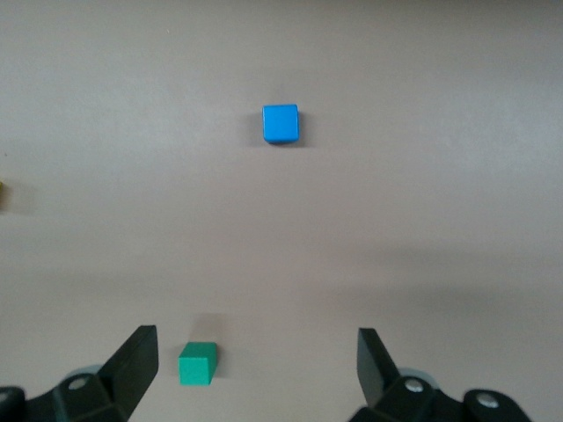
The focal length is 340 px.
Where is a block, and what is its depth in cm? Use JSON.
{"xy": [198, 356], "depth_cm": 55.2}
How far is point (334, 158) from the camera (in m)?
0.537
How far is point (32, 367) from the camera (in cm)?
60.6
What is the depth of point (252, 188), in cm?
54.8
